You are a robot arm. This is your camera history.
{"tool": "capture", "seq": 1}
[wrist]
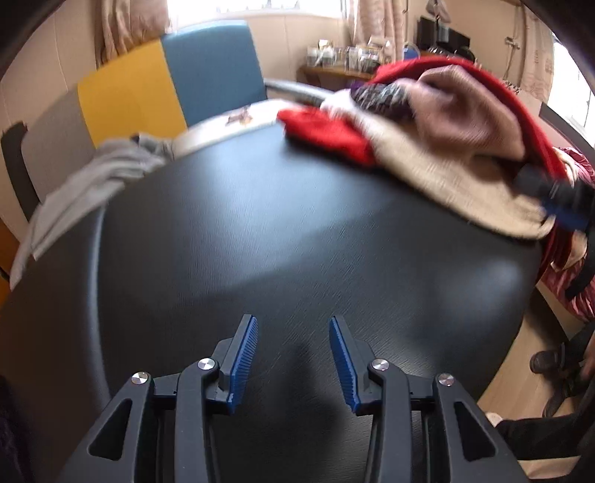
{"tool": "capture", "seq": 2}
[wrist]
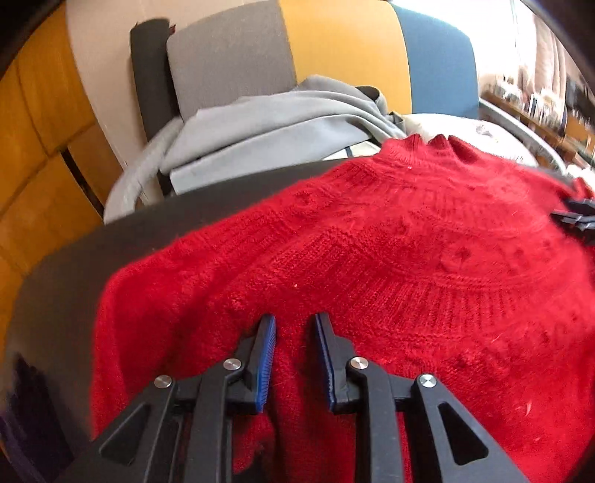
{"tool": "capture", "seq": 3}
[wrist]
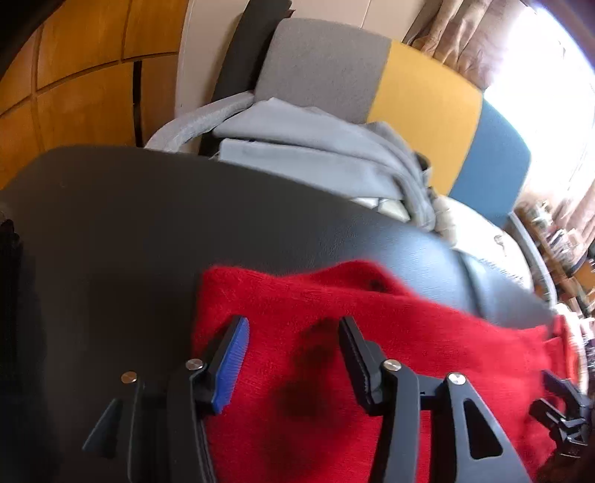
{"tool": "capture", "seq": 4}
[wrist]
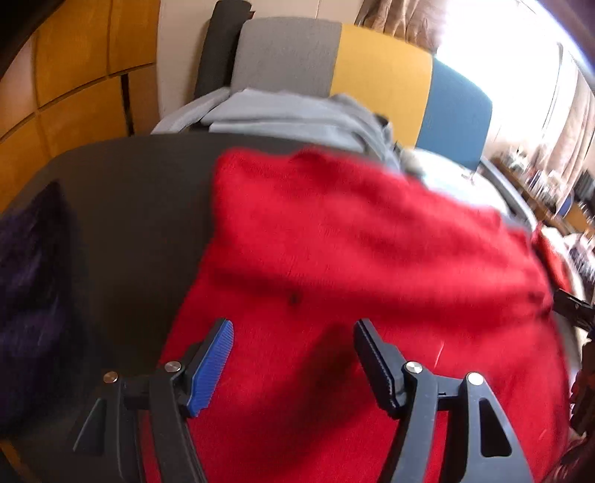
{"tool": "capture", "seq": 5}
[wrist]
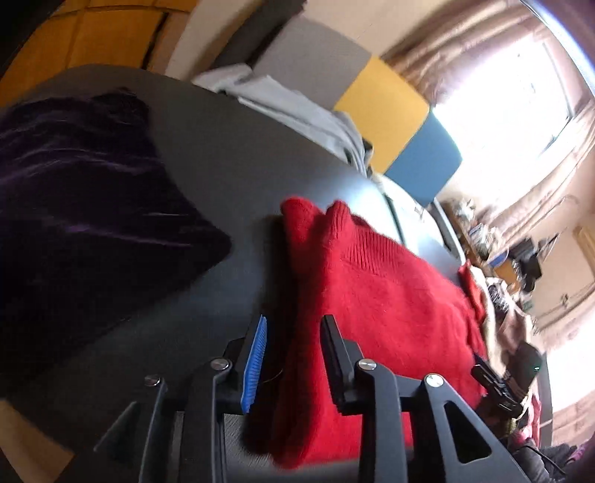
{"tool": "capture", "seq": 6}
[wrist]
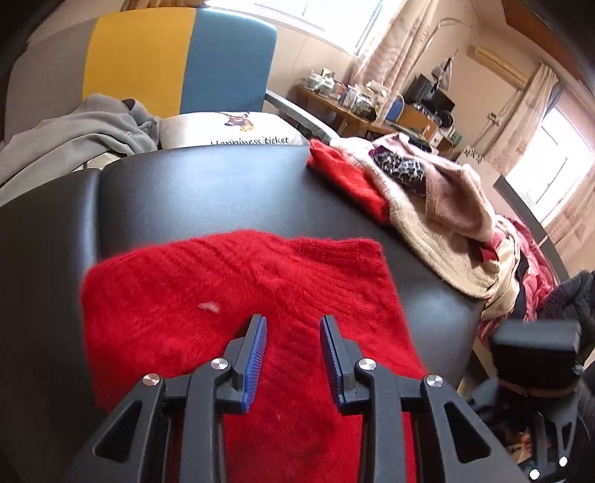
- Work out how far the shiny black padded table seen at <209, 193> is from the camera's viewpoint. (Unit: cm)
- 30 centimeters
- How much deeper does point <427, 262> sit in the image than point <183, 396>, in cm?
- 31 centimeters
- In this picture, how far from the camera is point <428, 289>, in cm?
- 34 centimeters
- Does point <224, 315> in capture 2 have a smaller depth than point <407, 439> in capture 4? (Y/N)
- N
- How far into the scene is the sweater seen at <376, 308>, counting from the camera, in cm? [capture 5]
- 18 centimeters
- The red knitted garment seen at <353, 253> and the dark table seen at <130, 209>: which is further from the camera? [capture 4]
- the dark table
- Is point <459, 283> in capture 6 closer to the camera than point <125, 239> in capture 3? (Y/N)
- N
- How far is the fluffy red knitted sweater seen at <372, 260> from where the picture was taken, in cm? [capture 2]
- 12 centimeters
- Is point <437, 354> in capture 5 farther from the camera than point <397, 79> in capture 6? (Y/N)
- N
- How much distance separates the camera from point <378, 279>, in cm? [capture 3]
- 15 centimeters
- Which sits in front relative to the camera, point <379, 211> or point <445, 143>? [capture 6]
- point <379, 211>
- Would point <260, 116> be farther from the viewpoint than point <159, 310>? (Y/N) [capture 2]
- Y
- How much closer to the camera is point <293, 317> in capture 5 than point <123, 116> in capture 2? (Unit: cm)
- 47 centimeters
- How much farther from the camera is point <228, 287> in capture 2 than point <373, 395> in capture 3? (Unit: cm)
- 5 centimeters
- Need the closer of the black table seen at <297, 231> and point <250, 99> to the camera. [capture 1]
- the black table seen at <297, 231>
